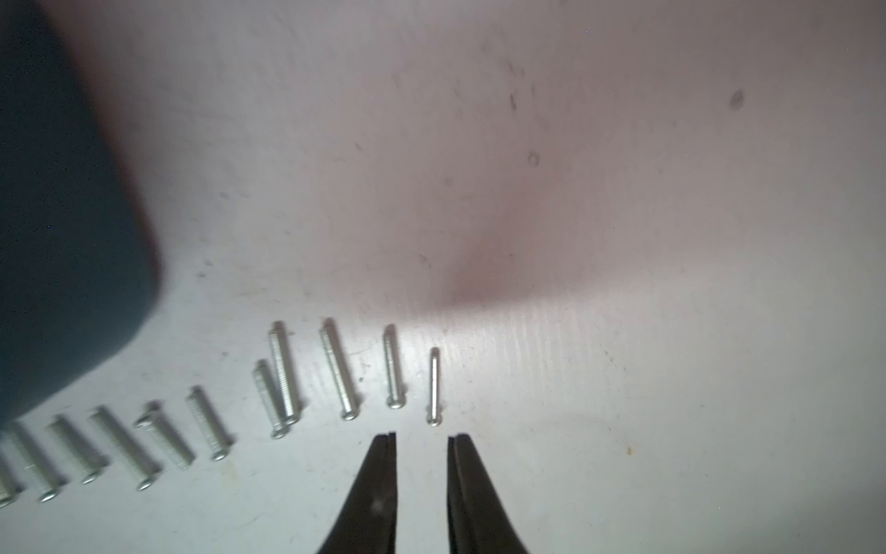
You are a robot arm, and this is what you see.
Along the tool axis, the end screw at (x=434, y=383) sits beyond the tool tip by 5.2 centimetres.
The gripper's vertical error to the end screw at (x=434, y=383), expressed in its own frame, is 2.4 centimetres down.
